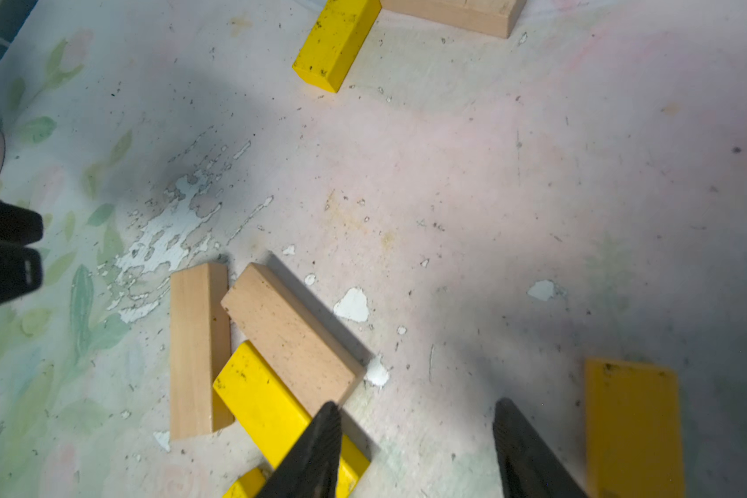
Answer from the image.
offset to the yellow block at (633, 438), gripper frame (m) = right by 0.09; down by 0.03; forward by 0.01
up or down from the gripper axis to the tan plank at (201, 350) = down
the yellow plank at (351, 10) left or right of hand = left
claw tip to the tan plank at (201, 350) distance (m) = 0.14
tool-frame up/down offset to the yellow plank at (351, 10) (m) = up by 0.13
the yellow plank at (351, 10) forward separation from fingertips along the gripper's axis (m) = 0.17
